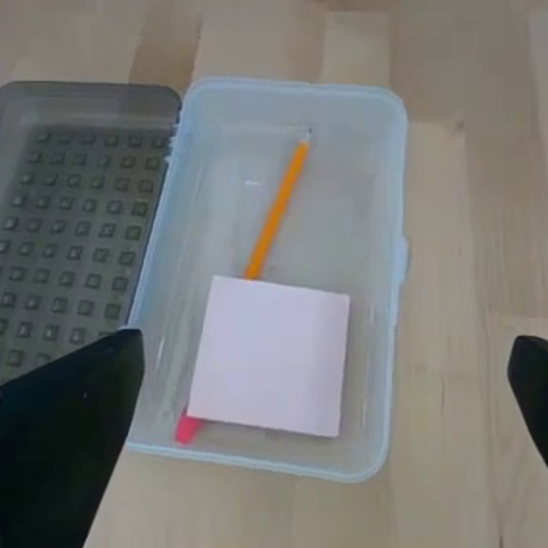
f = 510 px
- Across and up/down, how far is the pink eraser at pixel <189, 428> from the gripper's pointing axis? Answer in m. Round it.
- It's 0.06 m to the left and 0.11 m down in the gripper's frame.
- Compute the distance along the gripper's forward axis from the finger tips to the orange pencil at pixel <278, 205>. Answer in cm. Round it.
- About 21 cm, forward only.
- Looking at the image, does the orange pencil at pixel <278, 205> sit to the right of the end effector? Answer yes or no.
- no
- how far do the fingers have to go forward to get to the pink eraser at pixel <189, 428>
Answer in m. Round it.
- 0.12 m.
